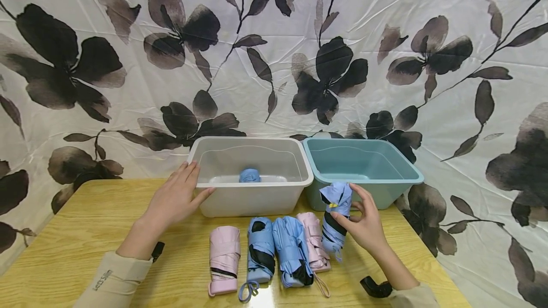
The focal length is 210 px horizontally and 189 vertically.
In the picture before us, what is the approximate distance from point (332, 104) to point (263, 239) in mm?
457

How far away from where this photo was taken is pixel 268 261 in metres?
0.46

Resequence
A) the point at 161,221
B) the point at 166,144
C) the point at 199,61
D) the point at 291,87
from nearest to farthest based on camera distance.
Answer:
the point at 161,221, the point at 199,61, the point at 291,87, the point at 166,144

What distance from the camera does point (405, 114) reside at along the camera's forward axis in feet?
2.09

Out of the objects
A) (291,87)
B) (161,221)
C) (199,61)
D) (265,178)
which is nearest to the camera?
(161,221)

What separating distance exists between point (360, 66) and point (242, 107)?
1.142ft

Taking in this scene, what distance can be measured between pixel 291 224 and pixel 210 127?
1.265ft

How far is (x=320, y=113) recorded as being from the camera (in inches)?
25.30

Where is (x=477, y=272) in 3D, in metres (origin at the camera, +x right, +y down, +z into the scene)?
(0.440, 0.299, 0.468)

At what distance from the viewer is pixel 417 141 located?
61.7 cm

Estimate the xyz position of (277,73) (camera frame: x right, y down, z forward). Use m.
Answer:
(-0.009, -0.234, 0.548)

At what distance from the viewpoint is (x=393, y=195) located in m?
0.67

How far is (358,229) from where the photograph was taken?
0.43m

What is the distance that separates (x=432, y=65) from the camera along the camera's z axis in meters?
0.53

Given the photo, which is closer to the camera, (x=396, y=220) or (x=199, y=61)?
(x=199, y=61)

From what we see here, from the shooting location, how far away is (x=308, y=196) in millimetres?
674

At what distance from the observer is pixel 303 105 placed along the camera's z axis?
62.6 centimetres

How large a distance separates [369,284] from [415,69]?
59.2cm

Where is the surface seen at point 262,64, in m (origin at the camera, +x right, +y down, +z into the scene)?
(-0.047, -0.246, 0.521)

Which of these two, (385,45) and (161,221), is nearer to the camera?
(161,221)

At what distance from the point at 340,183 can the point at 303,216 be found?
0.18 metres

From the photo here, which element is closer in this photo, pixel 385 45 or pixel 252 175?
pixel 385 45

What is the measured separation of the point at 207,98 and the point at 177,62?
0.11m
